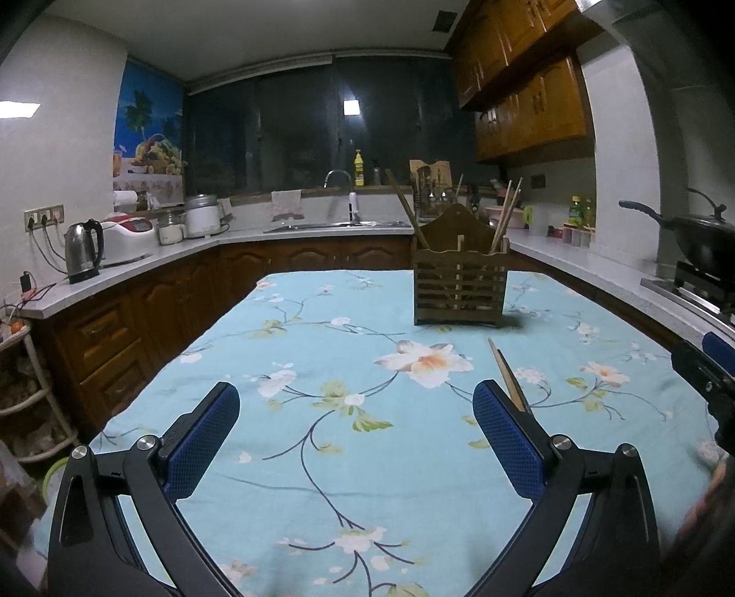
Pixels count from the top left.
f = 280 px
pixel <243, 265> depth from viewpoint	1.50 metres.
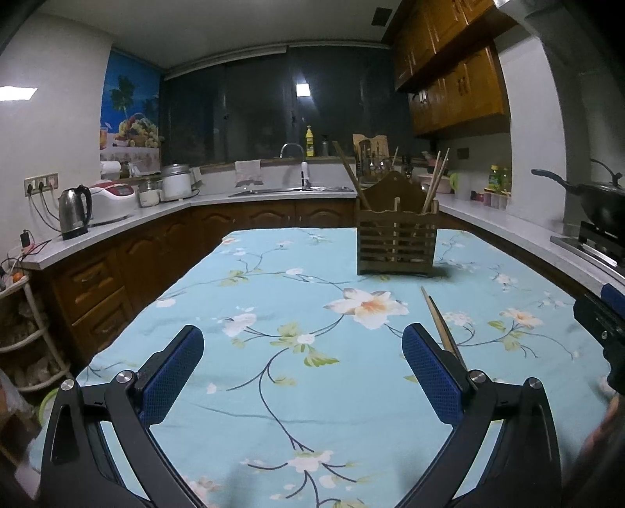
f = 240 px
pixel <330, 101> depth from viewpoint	1.81 metres.
